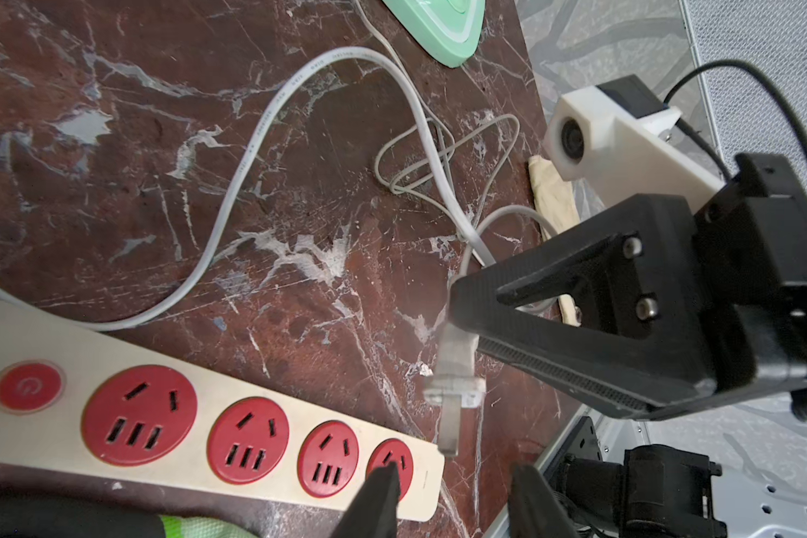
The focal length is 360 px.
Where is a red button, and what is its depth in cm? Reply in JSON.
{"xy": [25, 388], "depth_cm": 12.7}
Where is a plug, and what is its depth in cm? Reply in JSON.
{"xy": [456, 388], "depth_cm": 11.6}
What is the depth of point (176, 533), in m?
0.162
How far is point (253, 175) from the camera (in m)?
0.230
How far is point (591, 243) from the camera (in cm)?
12.9
